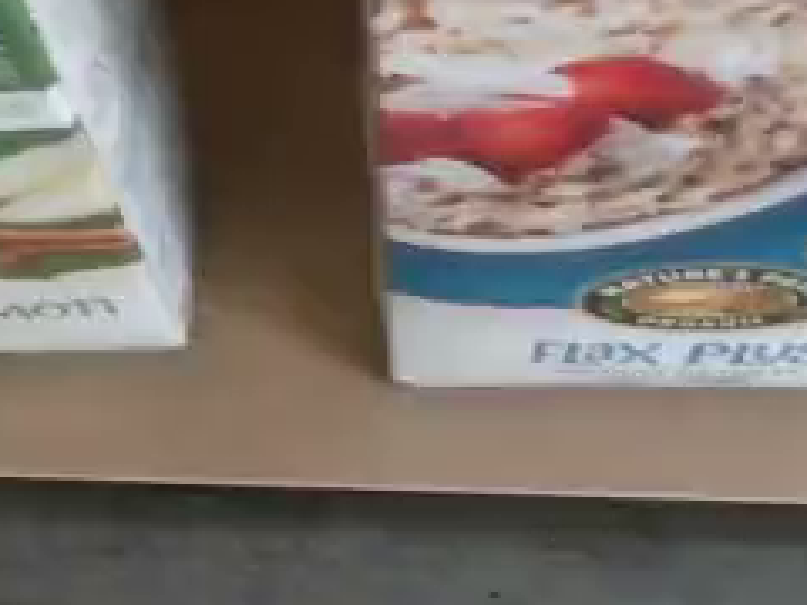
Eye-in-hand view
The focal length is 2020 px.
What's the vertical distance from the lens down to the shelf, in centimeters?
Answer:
~45.8 centimeters
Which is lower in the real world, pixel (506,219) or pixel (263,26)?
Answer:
pixel (263,26)
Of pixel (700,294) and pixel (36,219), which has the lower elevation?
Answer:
pixel (700,294)
